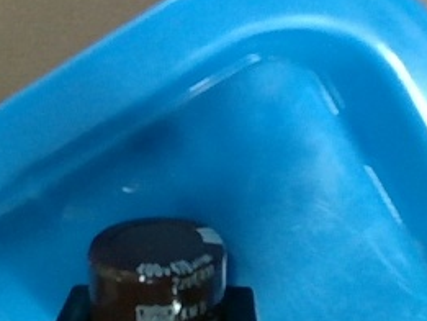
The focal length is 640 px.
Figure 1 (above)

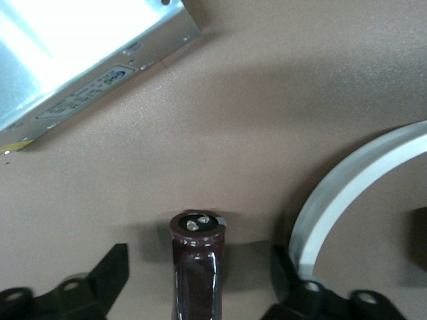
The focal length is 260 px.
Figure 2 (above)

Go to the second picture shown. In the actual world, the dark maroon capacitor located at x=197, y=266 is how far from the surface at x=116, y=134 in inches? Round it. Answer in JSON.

{"estimate_in": 3}

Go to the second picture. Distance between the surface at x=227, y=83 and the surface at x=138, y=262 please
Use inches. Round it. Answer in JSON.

{"estimate_in": 5}

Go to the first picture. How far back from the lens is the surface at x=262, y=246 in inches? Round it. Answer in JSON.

{"estimate_in": 6}

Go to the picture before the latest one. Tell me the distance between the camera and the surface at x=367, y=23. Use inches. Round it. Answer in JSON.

{"estimate_in": 5}

